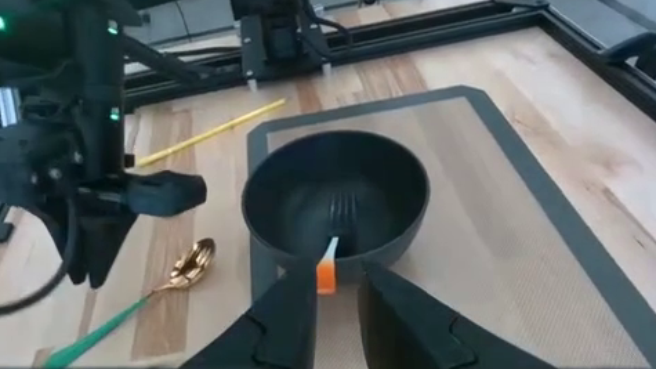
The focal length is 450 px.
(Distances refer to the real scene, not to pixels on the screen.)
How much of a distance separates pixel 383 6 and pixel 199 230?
1.683 ft

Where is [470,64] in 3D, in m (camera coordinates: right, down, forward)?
(0.184, -0.156, 0.605)

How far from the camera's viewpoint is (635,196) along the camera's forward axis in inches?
16.19

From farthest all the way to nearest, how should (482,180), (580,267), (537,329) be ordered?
(482,180) > (580,267) > (537,329)

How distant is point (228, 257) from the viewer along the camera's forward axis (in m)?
0.409

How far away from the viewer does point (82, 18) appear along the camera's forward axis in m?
0.271

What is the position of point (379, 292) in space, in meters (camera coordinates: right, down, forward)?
(0.010, 0.021, 0.086)

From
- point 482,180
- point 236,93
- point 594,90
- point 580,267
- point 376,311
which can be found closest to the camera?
point 376,311

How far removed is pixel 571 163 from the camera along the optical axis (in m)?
0.451

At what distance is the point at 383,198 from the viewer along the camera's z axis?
41.4cm

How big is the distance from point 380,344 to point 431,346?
22 mm

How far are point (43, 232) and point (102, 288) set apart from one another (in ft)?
0.409

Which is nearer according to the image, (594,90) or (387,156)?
(387,156)

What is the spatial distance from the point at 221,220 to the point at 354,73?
0.968 feet

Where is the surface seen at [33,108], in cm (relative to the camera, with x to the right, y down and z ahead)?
(-19.9, -5.1, 29.0)

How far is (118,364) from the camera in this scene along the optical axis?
1.116 feet

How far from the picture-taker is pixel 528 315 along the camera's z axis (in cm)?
33.8

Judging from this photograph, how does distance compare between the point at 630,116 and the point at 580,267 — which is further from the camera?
the point at 630,116

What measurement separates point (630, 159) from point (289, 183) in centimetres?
32.6

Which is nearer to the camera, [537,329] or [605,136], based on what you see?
[537,329]

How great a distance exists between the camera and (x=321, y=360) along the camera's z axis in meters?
0.328

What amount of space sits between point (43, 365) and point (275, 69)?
0.445 metres

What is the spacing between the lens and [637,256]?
0.367 m
